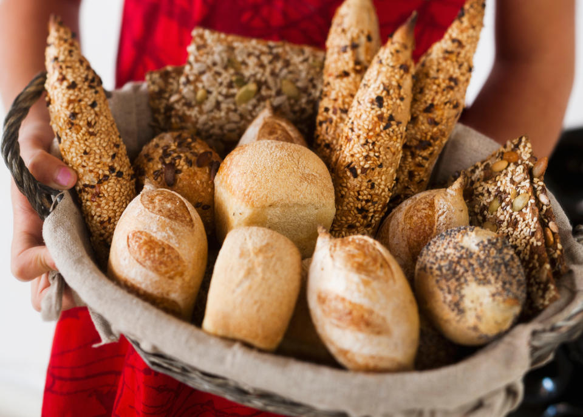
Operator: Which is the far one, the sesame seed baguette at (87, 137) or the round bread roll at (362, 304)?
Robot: sesame seed baguette
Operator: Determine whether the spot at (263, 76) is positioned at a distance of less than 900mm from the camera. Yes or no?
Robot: yes
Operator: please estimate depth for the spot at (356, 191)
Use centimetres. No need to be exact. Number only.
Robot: 51
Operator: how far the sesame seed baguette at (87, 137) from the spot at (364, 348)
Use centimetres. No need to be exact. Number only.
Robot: 28
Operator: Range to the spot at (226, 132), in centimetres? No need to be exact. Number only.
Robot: 60
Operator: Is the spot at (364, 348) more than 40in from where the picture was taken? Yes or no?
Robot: no
